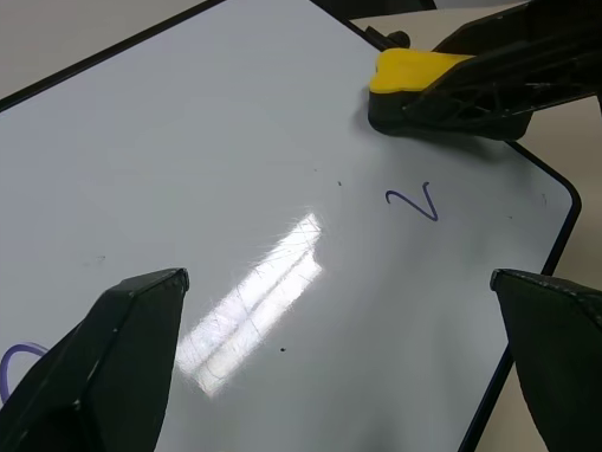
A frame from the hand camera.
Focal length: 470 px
> Find the difference in distance from the camera, the point at <304, 120> versus the point at <120, 309>.
Roughly 131 mm.
> Give me the depth of the point at <282, 365>.
Looks like 145 mm.
> What's the depth to the point at <564, 241>?
I'd estimate 216 mm.
> Guess how far the point at <364, 110> is from the lens.
Looks like 218 mm.
> Nearer to camera: the point at <407, 70>, or the point at <522, 314>?
The point at <522, 314>, I think.
> How far apart are the point at <522, 314> and the point at <282, 365> in real space, point to point?
77 mm
